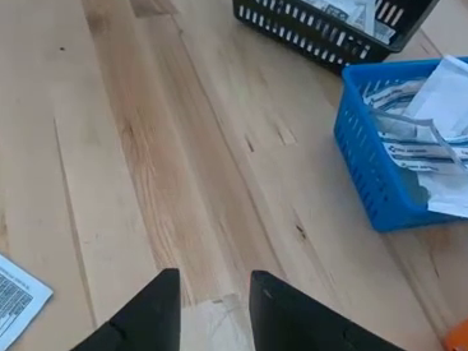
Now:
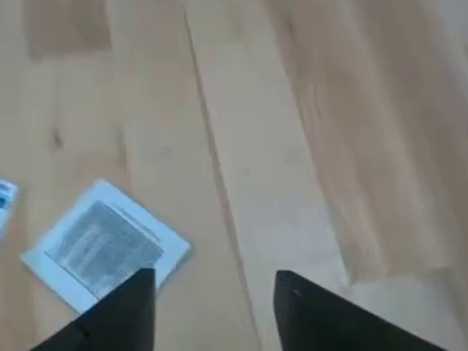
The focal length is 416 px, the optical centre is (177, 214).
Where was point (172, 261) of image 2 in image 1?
[39, 304]
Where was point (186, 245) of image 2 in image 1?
[50, 291]
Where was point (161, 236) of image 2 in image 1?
[30, 286]
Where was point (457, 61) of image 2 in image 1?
[242, 154]
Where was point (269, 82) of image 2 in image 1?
[115, 170]
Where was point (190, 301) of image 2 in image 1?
[52, 333]
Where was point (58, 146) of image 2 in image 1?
out of view
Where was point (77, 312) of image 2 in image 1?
out of view
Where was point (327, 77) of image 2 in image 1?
[155, 166]
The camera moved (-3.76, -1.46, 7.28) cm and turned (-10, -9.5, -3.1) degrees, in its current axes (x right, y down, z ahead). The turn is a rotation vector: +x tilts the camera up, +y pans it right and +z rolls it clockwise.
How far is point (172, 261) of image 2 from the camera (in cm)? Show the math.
Match in image 1: (39, 304)
Lens distortion: small
Corrected for the turn = (39, 304) rotated by (10, 9.5, 3.1) degrees = (112, 223)
Disparity in x = 112 − 172 = -60 px
Pixels from centre = 112 − 177 = -65 px
Depth = (focal length × move right − pixels from centre × move ahead) ÷ disparity = (416 × (-3.76) − (-65) × 7.28) ÷ (-60) = (-1564.16 − (-473.2)) ÷ (-60) = -1090.96 ÷ (-60) = 18.2 cm
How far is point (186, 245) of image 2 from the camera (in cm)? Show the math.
Match in image 1: (50, 291)
Lens distortion: small
Corrected for the turn = (50, 291) rotated by (10, 9.5, 3.1) degrees = (122, 211)
Disparity in x = 122 − 186 = -64 px
Pixels from centre = 122 − 177 = -55 px
Depth = (focal length × move right − pixels from centre × move ahead) ÷ disparity = (416 × (-3.76) − (-55) × 7.28) ÷ (-64) = (-1564.16 − (-400.4)) ÷ (-64) = -1163.76 ÷ (-64) = 18.2 cm
